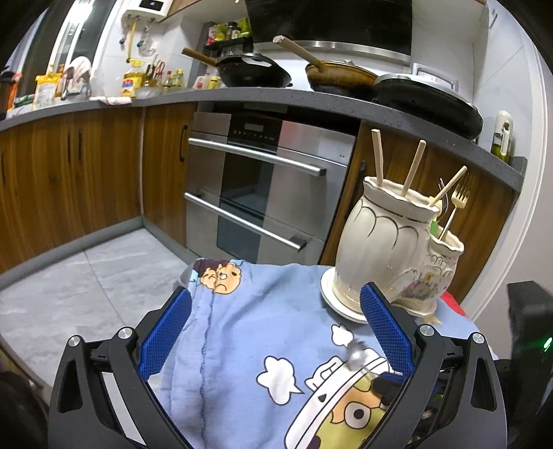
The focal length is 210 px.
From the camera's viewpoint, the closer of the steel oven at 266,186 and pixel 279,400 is pixel 279,400.
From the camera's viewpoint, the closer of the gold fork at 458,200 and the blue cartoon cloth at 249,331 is the blue cartoon cloth.
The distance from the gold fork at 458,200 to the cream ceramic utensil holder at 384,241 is 8 inches.
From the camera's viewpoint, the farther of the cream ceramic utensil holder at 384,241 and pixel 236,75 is pixel 236,75.
